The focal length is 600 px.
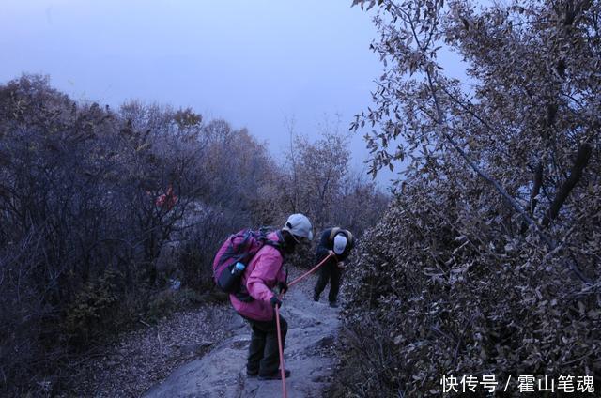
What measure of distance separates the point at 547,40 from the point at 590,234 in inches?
62.9

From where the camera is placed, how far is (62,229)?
25.8ft

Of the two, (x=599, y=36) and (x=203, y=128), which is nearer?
(x=599, y=36)

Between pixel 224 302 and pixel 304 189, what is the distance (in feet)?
23.9

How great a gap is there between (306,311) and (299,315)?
52 centimetres

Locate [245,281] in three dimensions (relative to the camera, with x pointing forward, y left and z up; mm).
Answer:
(5207, 481, -719)

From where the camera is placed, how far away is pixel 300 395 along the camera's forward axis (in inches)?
205

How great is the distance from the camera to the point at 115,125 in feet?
35.4

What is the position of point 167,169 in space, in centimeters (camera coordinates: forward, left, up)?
(1004, 224, 50)

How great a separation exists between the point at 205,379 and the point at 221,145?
11.5m

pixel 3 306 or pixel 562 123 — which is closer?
pixel 562 123

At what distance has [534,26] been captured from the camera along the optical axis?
4910mm

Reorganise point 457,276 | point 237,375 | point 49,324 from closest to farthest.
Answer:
point 457,276, point 237,375, point 49,324

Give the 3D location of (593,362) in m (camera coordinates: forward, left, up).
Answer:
(3.11, -1.54, -0.86)

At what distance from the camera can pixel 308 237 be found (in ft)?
16.9

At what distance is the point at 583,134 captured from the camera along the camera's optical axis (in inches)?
165

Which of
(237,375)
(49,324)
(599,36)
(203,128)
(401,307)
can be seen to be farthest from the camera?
(203,128)

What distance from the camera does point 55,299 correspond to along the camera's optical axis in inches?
301

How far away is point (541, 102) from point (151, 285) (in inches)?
284

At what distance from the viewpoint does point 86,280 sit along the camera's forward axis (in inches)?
321

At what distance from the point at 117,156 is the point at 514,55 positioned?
637cm

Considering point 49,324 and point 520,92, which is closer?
point 520,92

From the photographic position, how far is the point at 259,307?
5.27 m
